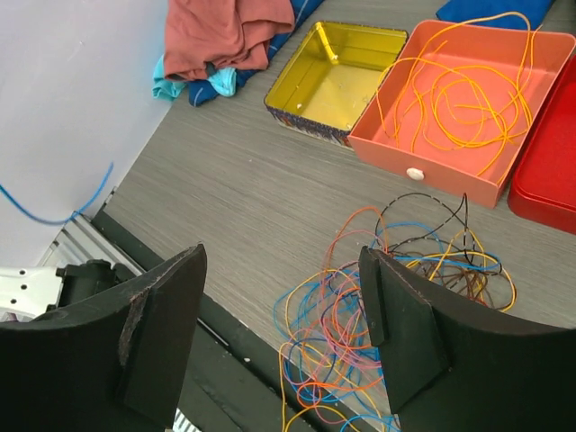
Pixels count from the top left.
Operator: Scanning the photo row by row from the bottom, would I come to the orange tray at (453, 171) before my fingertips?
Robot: No
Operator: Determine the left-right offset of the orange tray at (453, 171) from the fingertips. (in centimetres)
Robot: 17.7 cm to the right
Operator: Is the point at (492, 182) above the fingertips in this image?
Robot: Yes
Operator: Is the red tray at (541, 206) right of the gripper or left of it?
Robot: Right
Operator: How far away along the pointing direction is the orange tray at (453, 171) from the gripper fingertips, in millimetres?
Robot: 196 mm
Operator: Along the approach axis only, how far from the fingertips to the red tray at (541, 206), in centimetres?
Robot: 14.8 cm
